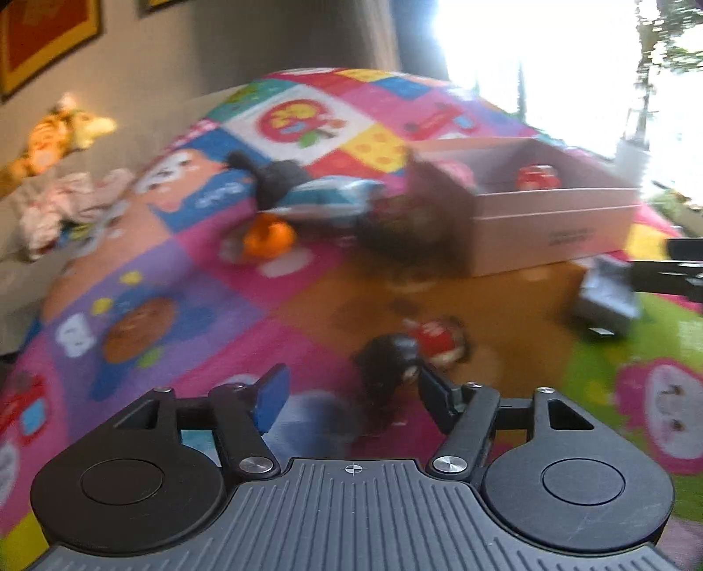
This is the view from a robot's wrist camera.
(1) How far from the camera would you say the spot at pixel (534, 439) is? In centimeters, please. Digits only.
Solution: 6.5
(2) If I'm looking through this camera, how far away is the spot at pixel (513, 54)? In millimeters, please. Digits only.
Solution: 2153
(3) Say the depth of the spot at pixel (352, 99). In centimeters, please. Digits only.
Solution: 54.2
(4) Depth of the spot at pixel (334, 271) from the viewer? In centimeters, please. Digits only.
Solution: 27.9
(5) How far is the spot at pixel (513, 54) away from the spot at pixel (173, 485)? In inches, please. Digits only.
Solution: 133.4
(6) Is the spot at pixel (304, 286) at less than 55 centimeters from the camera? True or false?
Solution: true
